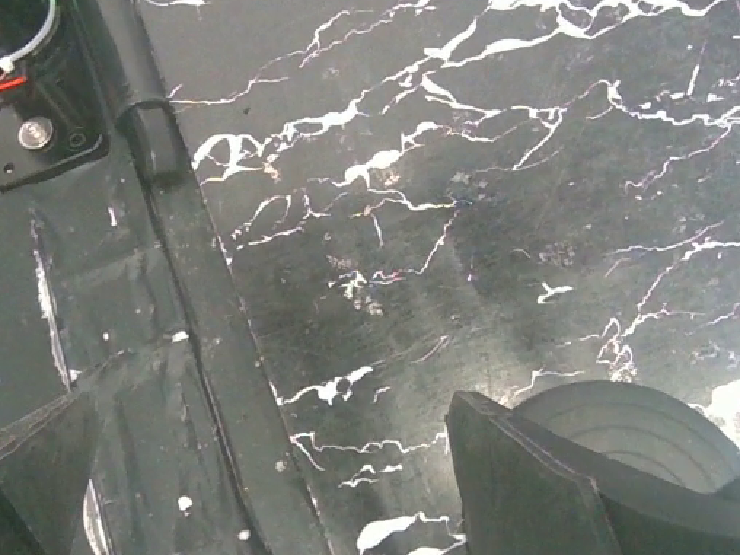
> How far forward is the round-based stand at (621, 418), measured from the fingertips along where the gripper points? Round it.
5 centimetres along the approach axis.
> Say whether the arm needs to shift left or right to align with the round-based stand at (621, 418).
Right, that's it.
